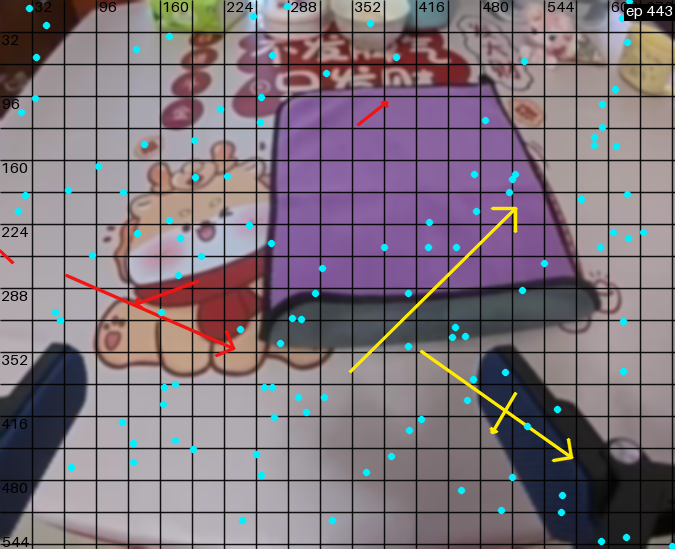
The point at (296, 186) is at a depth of 18.0 inches.
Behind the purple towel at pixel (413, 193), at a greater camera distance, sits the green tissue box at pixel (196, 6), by 5.8 inches.
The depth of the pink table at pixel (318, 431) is 13.1 inches.
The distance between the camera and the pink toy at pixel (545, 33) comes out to 22.3 inches.
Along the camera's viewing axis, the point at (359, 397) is 13.7 inches out.
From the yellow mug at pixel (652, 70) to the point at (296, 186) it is 22.5 inches.
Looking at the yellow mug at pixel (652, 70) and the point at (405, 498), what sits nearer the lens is the point at (405, 498).
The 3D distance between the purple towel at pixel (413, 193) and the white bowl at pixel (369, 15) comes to 12.6 inches.
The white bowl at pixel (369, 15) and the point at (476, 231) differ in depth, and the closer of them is the point at (476, 231).
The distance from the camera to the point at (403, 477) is 12.4 inches.
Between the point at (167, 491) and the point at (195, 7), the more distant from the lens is the point at (195, 7).
